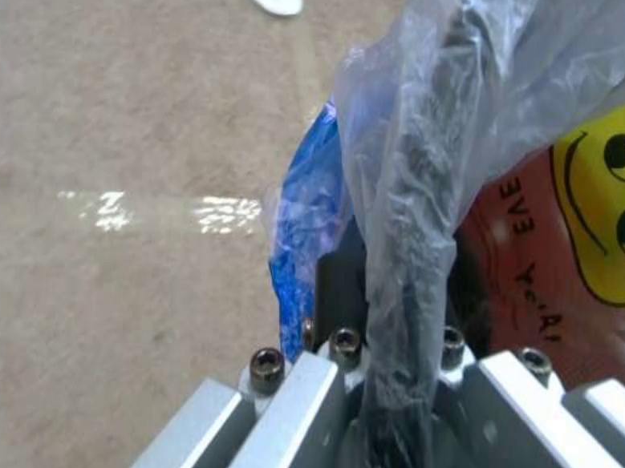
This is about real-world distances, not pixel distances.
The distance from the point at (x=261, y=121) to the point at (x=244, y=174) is 88 mm.
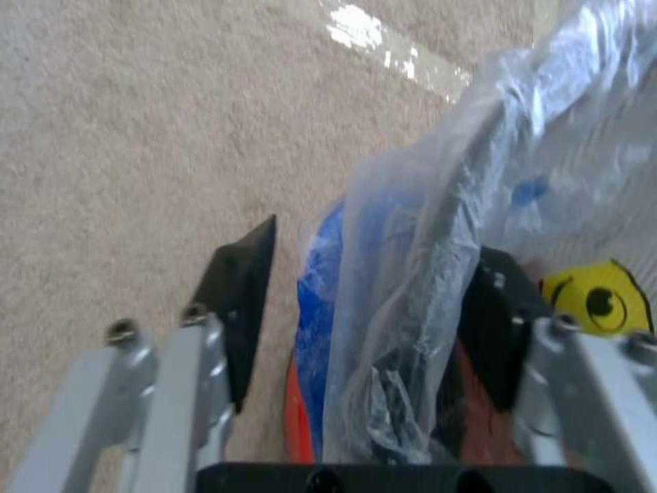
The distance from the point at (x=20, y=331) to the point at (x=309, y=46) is 328 mm.
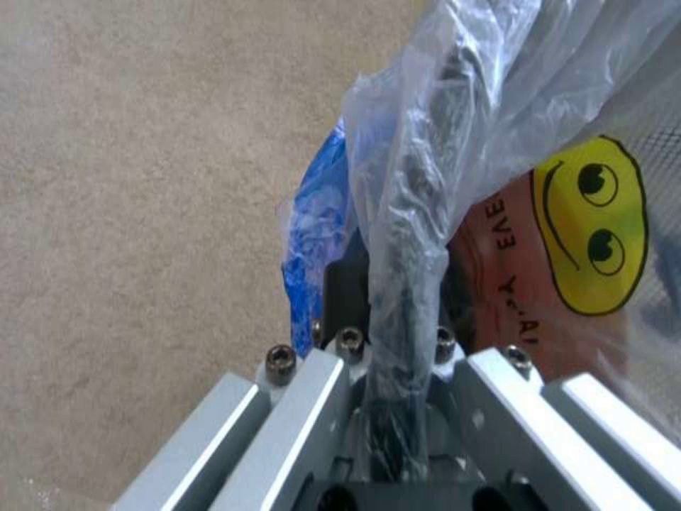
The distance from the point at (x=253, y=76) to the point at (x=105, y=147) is 242 mm.
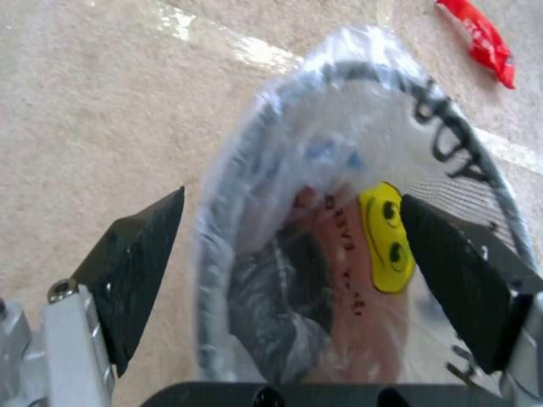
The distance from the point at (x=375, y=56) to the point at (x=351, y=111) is 32 mm.
